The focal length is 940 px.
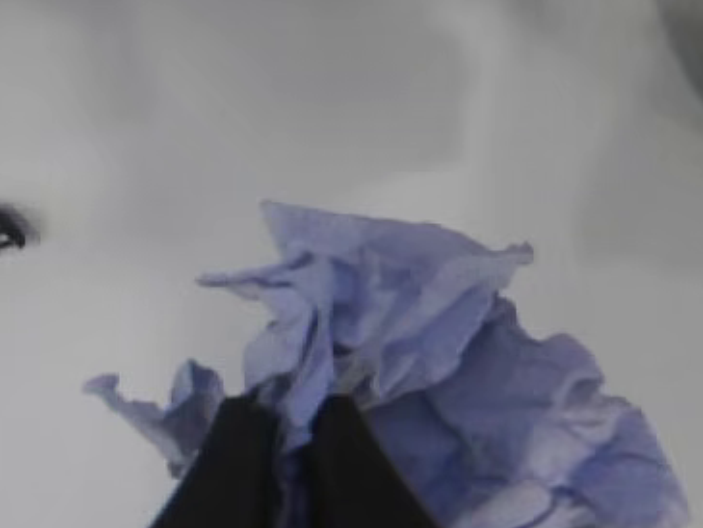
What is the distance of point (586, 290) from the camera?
10.35 inches

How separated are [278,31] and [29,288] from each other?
10.0cm

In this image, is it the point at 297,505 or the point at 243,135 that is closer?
the point at 297,505

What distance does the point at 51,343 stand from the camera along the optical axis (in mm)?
265

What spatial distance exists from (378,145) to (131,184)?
0.07m

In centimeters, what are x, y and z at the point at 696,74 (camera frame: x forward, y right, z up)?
(25.6, 9.1, 5.0)

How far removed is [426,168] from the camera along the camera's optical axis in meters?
0.26

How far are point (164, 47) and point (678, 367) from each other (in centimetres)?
16.5

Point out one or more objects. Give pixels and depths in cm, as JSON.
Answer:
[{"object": "crumpled waste paper", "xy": [480, 380], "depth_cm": 13.2}]

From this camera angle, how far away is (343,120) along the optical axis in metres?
0.26

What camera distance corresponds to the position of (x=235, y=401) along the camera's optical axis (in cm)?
11.4

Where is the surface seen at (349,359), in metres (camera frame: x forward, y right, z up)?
(0.122, 0.000, -0.012)

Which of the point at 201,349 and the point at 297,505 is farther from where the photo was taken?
the point at 201,349

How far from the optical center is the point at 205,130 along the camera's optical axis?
25.9 cm

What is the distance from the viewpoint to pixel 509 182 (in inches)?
10.23

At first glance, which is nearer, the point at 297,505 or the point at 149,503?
the point at 297,505

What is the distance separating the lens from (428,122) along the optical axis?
258mm

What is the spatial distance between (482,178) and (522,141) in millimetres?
15
